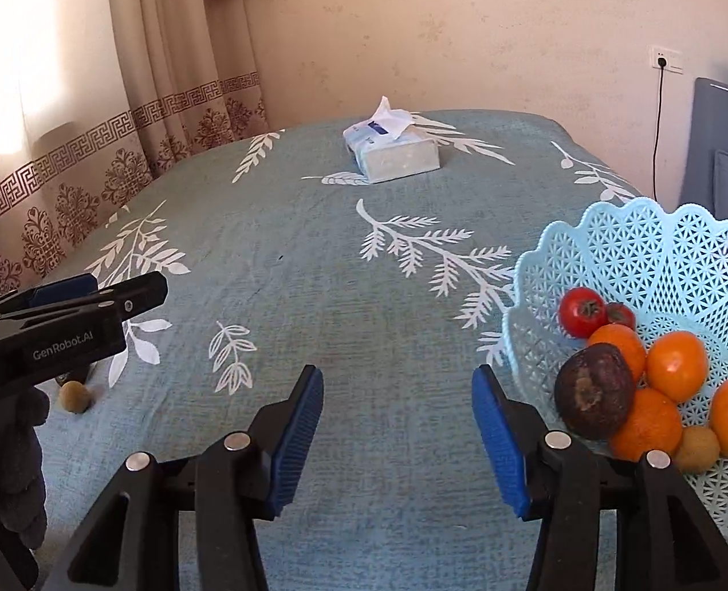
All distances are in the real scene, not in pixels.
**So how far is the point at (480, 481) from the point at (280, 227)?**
11.8 in.

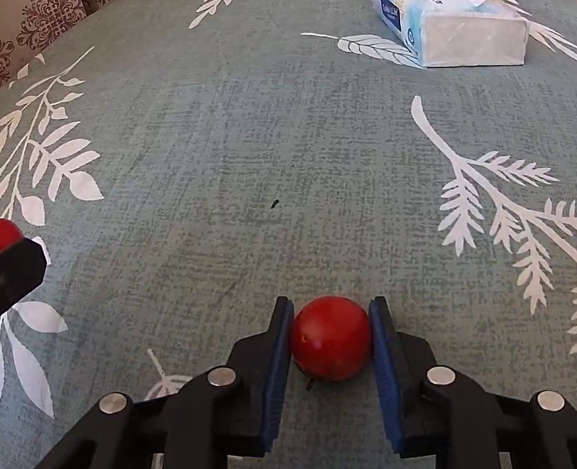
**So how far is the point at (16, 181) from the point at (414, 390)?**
11.1 in.

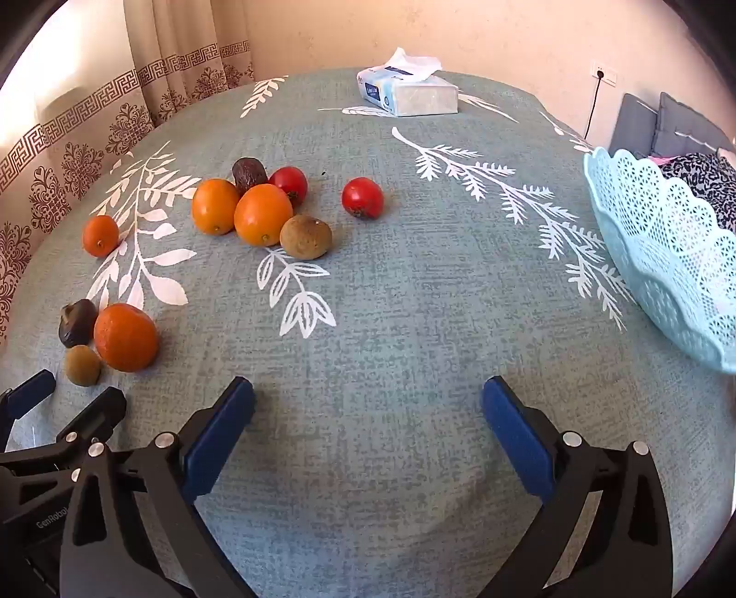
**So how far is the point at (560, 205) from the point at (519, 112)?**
10.5 in.

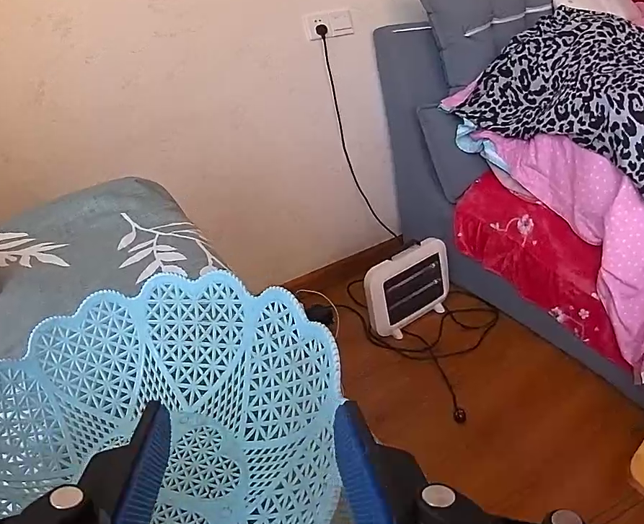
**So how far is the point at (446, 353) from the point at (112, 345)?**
45.8 in.

